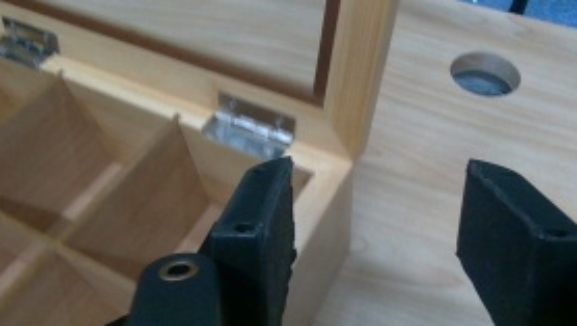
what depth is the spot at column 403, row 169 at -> 266 mm
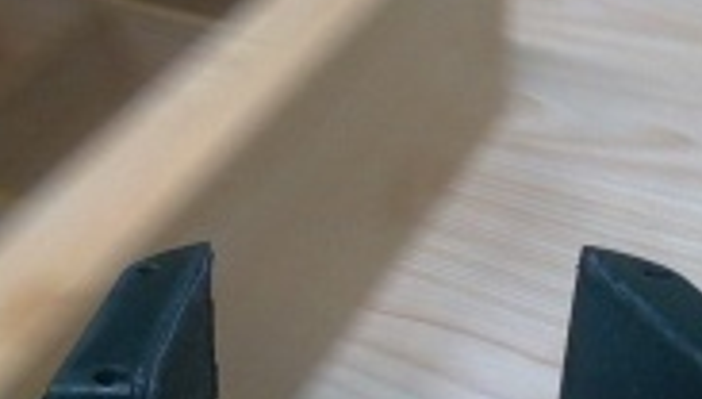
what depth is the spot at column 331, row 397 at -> 213 mm
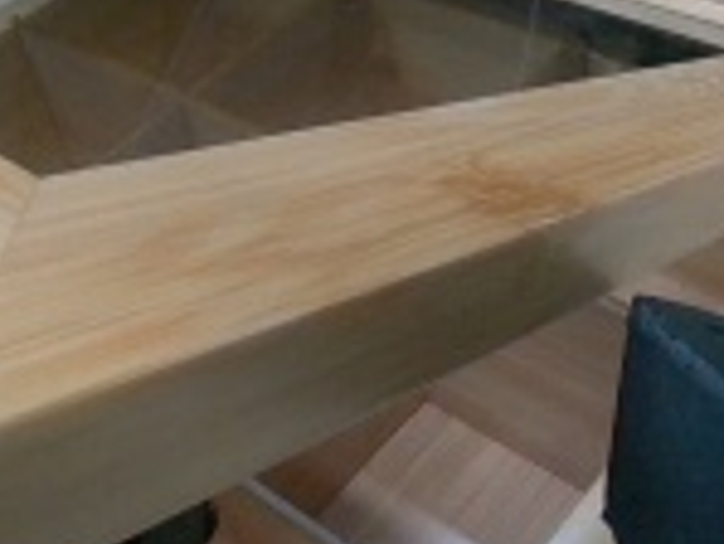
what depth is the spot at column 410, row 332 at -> 83 mm
